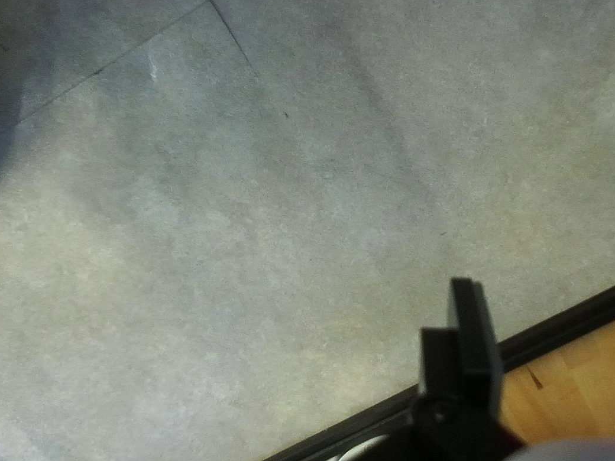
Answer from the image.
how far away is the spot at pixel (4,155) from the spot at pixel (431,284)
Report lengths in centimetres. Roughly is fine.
30

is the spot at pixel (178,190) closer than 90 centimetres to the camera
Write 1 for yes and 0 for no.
1

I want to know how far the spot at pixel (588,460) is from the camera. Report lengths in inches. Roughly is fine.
3

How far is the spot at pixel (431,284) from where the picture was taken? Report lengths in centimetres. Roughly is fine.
44

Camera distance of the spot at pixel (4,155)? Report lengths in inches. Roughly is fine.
17

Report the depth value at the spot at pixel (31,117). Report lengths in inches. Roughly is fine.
16

